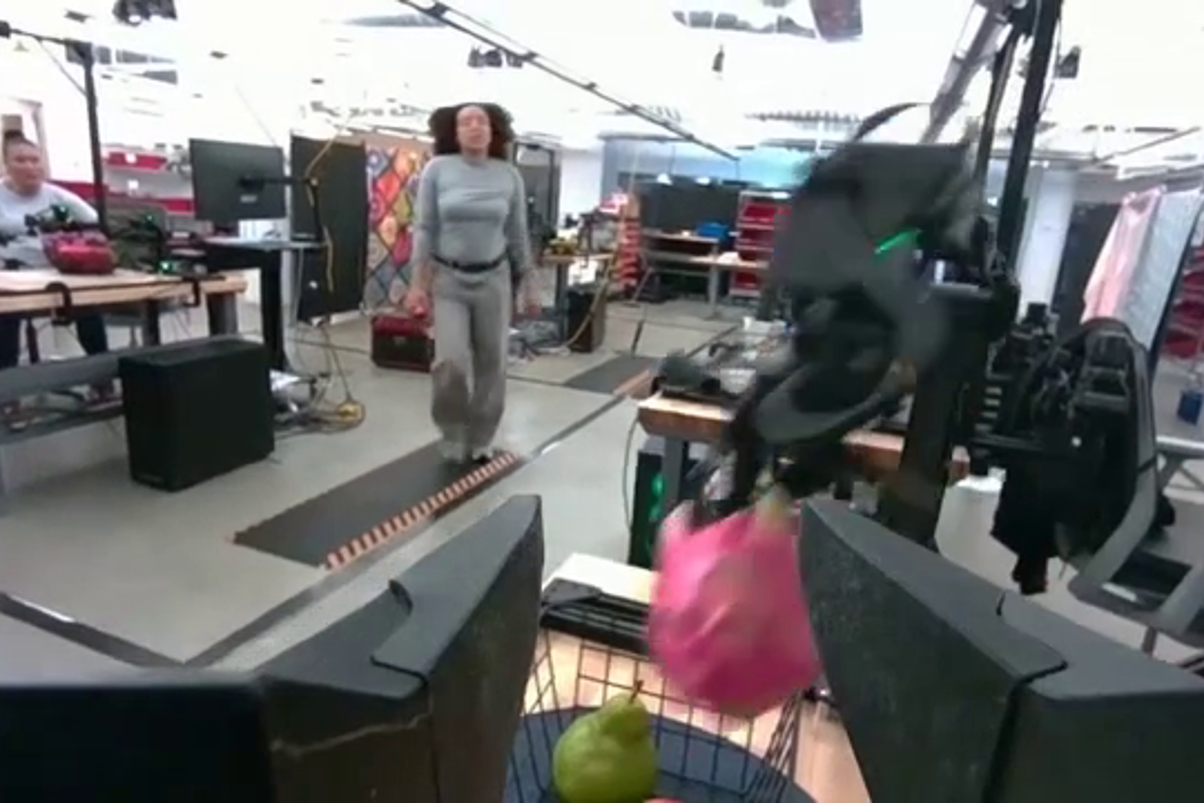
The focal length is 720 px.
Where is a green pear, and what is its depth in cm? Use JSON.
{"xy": [605, 750], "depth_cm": 54.0}
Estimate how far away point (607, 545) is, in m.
2.923
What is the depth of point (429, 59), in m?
5.459
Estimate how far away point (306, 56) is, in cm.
522.7
